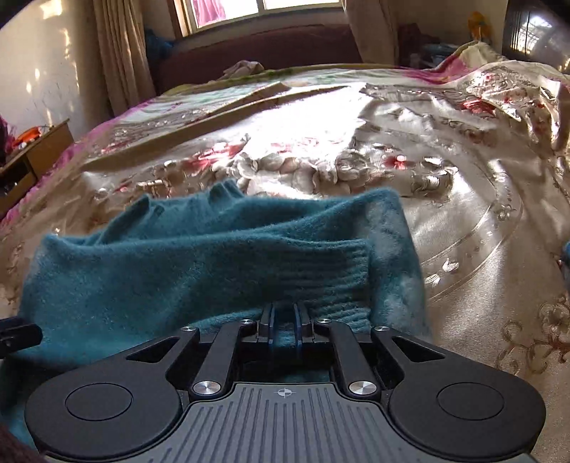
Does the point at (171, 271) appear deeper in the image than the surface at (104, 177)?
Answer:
no
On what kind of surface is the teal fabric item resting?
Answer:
It is resting on a shiny, light-coloured cover with a floral pattern.
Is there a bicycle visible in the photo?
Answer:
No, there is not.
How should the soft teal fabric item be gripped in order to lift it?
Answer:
Pinch a fold gently and lift slowly.
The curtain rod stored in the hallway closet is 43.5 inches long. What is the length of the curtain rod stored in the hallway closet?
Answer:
43.5 inches
